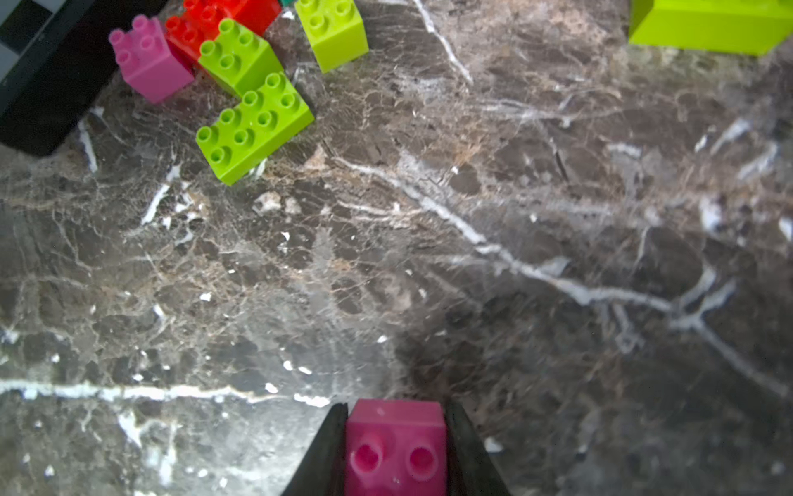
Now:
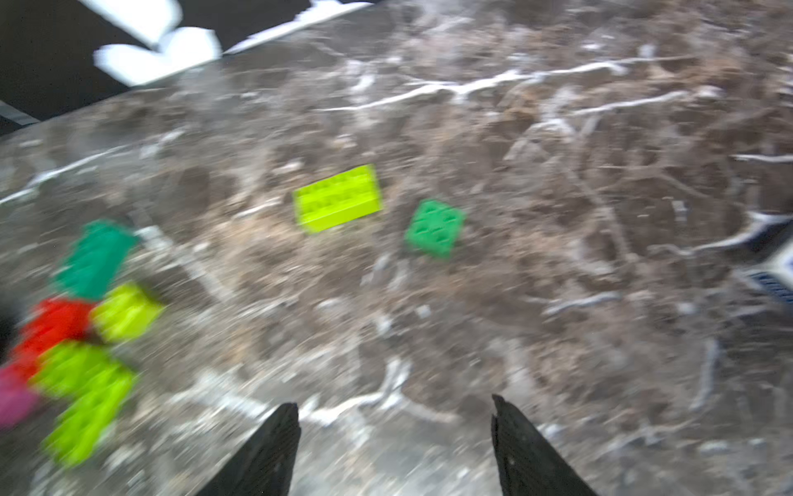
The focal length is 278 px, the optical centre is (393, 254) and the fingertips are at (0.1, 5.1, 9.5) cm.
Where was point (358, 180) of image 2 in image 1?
out of view
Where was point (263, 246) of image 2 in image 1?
[541, 30]
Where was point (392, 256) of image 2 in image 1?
[757, 130]
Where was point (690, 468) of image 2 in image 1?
out of view
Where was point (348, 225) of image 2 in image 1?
[693, 56]
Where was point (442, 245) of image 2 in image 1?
out of view
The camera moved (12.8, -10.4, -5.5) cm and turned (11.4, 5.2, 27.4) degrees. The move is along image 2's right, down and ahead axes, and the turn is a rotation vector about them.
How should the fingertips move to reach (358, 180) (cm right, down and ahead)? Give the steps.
Match in image 1: out of view, so can't triangulate
Depth ≈ 22.6 cm
Right of the camera ≈ -2.8 cm
Down from the camera ≈ -5.6 cm
Offset = (right, down, depth) − fingertips = (-2.8, -5.6, 22.6) − (0.1, 5.1, 9.5) = (-2.9, -10.7, 13.1) cm
If I closed now, would that point be between the fingertips? no
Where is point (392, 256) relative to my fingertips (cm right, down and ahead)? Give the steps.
Match in image 1: (757, 130)
Lens distortion: small
Without the rotation = (757, 130) rotated by (-11.4, -5.2, -27.4) degrees = (599, 81)
Disparity in x = 599 − 392 = 207 px
Pixels from centre = 599 − 393 = 206 px
Depth = (focal length × move right − pixels from centre × move ahead) ÷ disparity = (278 × 12.8 − 206 × (-5.5)) ÷ 207 = (3558.4 − (-1133)) ÷ 207 = 4691.4 ÷ 207 = 22.7 cm
Right of the camera = (x − centre x) × depth ÷ focal length = (392 − 393) × 22.7 ÷ 278 = -0.1 cm
Down from the camera = (y − centre y) × depth ÷ focal length = (256 − 254) × 22.7 ÷ 278 = 0.2 cm
Offset = (right, down, depth) − fingertips = (-0.1, 0.2, 22.7) − (0.1, 5.1, 9.5) = (-0.2, -4.9, 13.2) cm
If I closed now, would that point be between the fingertips? no
